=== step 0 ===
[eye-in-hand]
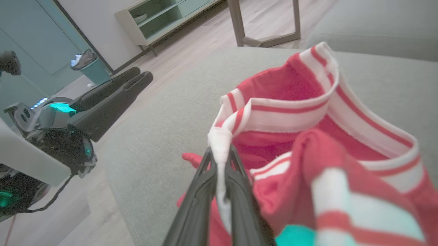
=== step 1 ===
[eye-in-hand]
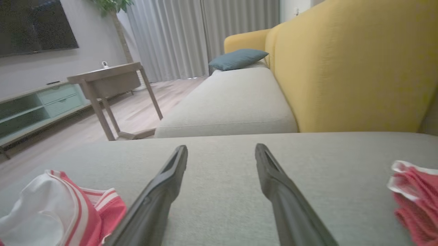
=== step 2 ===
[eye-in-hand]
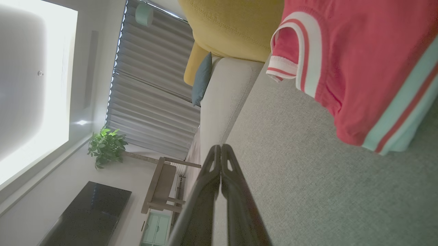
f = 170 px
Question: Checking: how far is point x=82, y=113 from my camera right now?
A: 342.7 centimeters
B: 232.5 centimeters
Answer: A

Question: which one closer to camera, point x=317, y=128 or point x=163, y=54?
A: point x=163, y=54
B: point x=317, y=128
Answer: B

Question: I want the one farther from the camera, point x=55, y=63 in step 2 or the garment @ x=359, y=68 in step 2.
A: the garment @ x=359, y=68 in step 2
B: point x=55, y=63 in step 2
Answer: B

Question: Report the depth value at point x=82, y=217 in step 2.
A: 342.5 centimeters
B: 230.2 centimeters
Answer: B

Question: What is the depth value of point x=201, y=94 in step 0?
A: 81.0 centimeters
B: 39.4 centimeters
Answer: B

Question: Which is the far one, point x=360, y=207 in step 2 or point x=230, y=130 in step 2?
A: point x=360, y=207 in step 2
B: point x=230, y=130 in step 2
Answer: B

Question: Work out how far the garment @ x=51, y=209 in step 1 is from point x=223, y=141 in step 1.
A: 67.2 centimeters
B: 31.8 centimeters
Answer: B

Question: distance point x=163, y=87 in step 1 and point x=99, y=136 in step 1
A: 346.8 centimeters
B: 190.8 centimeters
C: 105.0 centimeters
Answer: B

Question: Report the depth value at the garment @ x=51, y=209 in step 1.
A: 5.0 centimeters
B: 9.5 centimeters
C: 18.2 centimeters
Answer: C

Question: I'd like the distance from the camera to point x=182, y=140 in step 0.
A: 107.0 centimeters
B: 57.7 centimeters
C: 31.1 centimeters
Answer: C

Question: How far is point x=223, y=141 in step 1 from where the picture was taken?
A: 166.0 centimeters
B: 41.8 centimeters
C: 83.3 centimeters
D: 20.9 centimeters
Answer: B

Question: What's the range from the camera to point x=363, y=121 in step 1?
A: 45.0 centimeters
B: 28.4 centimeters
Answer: A

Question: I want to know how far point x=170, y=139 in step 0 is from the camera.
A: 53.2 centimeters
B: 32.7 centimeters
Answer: B

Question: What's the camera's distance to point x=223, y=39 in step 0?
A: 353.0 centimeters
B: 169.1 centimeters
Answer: B

